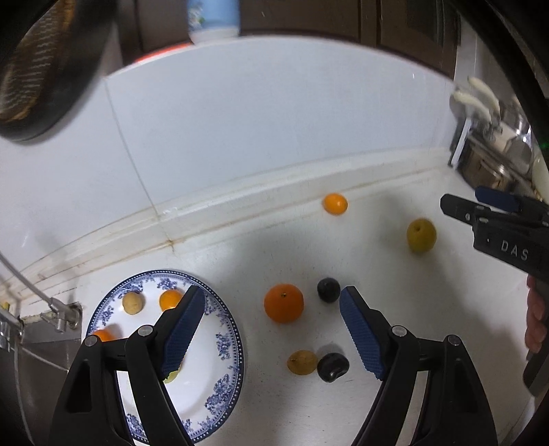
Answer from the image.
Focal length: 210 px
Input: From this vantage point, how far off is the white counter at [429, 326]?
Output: 0.181 m
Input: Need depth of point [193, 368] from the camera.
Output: 0.172 m
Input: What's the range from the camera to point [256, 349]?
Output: 0.190 m
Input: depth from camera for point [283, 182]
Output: 0.298 m
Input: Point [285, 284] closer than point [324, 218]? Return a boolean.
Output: true
